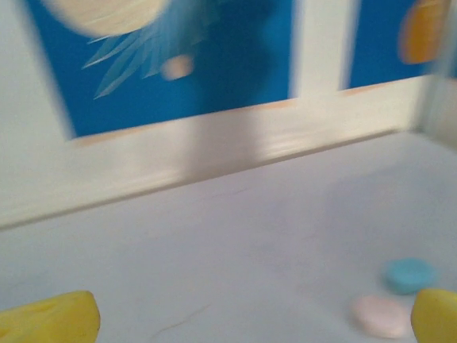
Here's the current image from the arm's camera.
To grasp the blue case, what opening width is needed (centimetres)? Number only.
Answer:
6.4
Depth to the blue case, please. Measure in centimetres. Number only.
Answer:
39.0
